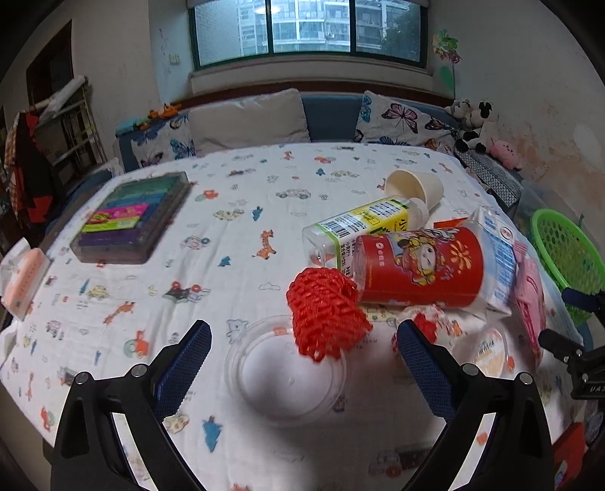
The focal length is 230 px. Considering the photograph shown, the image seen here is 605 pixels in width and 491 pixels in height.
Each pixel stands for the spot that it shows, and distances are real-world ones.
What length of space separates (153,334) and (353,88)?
160.0 cm

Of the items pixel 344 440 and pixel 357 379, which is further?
pixel 357 379

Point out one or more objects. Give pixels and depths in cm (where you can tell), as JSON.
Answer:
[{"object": "bench", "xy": [242, 181], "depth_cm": 40.1}, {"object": "red mesh net", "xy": [325, 314]}, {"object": "clear plastic lid", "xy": [284, 374]}]

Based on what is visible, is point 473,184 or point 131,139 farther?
point 131,139

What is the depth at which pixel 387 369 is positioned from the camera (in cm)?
16.9

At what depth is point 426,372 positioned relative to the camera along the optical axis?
7.5 centimetres

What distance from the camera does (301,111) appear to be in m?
1.015

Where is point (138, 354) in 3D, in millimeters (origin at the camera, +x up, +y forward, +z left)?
(-99, 177, 164)

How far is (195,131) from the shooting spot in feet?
3.209

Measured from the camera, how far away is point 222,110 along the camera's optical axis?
3.068 ft

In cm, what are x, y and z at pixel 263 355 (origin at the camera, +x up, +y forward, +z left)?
(-8.5, 18.5, 3.3)

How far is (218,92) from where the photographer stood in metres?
1.172

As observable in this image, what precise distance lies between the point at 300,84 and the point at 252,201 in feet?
4.268

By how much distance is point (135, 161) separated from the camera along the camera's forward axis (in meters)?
1.086

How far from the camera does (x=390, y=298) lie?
0.555 feet

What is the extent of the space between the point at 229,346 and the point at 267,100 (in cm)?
114.0

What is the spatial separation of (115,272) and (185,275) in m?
0.136

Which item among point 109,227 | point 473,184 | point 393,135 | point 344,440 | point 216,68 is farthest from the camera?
point 216,68
